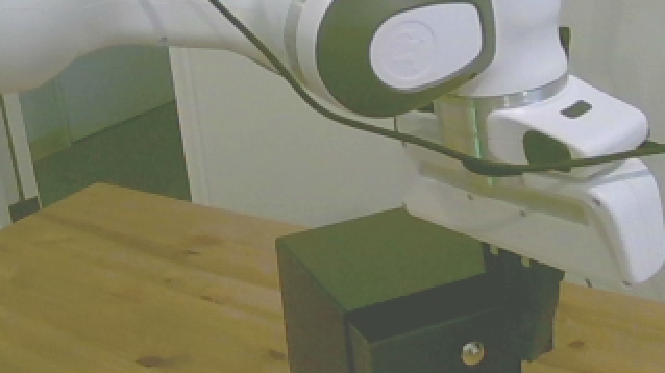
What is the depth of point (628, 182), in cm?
47.8
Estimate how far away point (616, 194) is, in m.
0.471
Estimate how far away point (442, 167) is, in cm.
59.4
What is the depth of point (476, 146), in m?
0.521
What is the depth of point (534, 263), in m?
0.556
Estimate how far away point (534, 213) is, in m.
0.531
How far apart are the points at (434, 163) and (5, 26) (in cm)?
34.5
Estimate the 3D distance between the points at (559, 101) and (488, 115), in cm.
4.4
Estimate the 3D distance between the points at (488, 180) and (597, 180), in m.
0.092
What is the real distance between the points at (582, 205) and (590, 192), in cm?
2.4
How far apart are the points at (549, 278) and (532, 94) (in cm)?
14.7
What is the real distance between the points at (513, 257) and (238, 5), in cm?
25.9
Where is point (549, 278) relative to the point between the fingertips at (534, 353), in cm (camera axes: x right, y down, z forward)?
-0.4, -6.3, -3.7
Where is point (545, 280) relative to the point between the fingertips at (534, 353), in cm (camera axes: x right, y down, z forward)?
-0.8, -6.2, -3.9
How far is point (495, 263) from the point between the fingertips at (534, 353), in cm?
7.7
